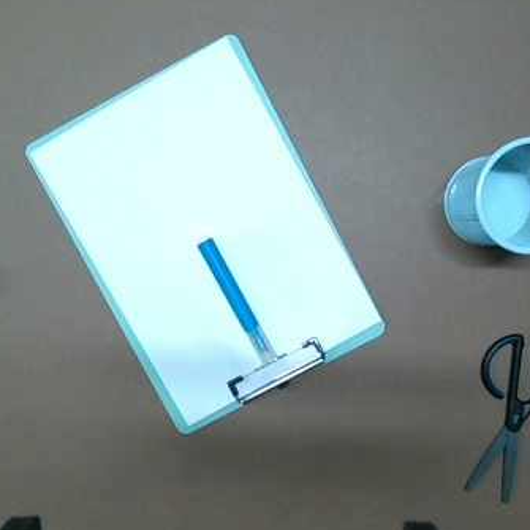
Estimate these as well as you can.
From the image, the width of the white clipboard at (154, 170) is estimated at 224mm.
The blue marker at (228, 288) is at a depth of 566mm.
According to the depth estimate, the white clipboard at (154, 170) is 567mm from the camera.
